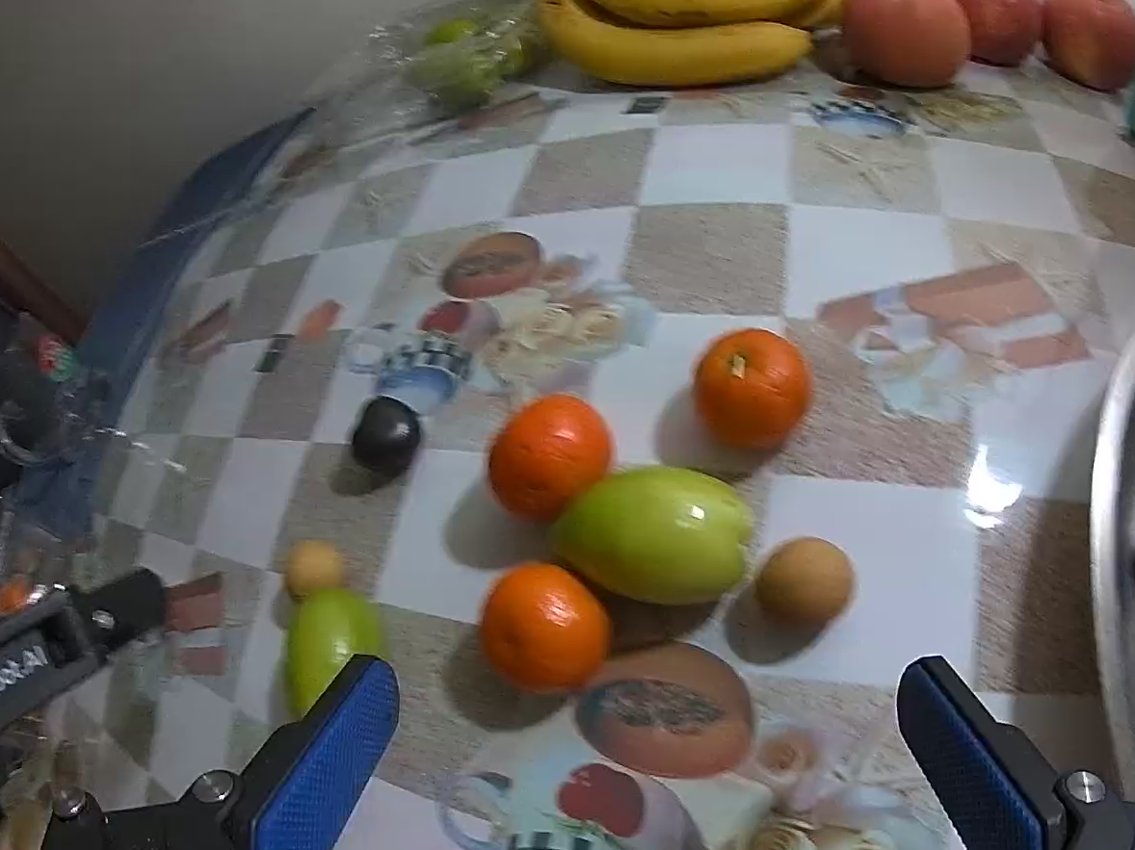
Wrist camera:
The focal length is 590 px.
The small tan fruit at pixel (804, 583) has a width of 0.025 m.
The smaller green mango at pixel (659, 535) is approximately 0.049 m in width.
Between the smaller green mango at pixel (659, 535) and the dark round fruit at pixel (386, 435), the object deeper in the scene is the dark round fruit.
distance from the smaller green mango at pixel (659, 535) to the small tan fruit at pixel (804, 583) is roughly 0.039 m
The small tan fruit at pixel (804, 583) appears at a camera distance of 0.147 m.
